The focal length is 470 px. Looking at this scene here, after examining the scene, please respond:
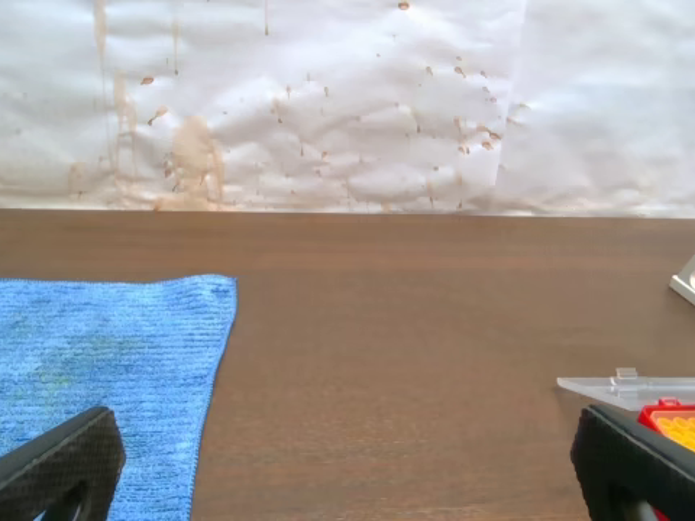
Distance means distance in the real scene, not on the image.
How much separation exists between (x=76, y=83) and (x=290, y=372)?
42.7 cm

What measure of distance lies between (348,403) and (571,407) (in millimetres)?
162

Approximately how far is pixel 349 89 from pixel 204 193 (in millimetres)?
222

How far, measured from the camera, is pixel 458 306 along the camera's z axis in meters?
0.449

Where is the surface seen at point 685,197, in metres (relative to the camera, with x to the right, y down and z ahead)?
(0.477, -0.089, 0.670)

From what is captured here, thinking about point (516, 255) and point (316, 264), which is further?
point (516, 255)

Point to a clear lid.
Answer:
(666, 390)

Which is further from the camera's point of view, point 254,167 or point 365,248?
point 254,167

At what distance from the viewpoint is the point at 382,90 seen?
564 millimetres

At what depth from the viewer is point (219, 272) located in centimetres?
47.1

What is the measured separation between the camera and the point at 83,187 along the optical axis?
57.3 cm

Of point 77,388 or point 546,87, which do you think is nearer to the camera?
point 77,388

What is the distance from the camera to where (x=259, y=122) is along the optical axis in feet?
1.855

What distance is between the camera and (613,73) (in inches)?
23.07

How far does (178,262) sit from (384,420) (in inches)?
10.97

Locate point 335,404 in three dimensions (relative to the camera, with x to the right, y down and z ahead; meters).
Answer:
(-0.009, 0.102, 0.331)

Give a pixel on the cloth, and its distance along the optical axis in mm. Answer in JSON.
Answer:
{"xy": [42, 368], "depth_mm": 334}

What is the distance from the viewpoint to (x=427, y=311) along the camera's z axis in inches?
17.17

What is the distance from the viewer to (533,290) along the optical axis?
0.482 metres
